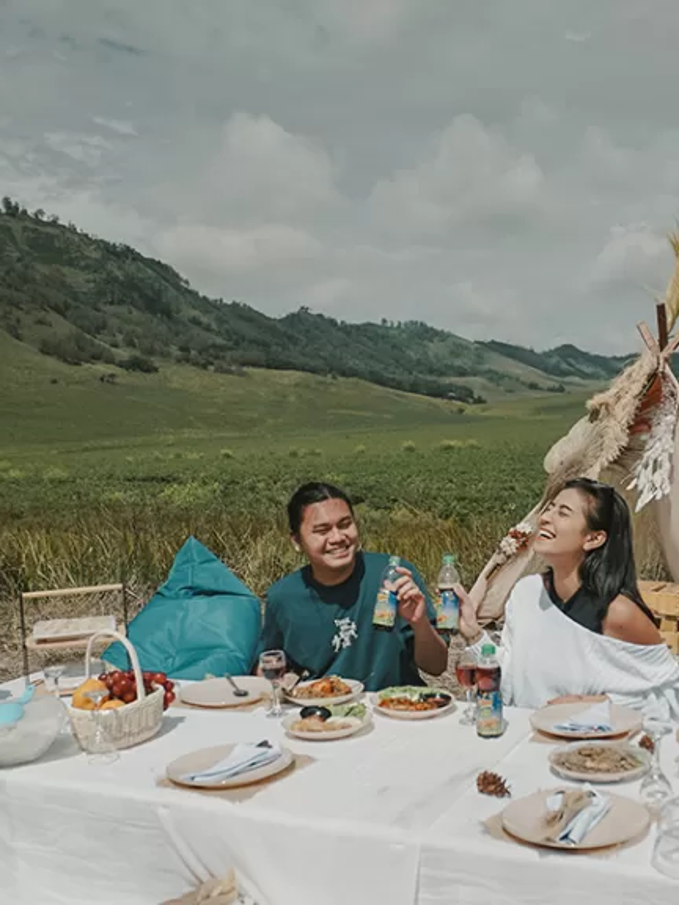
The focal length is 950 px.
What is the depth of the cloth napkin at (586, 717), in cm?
296.5
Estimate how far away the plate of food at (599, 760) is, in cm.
262.3
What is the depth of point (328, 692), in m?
3.359
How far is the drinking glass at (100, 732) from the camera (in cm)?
287.1
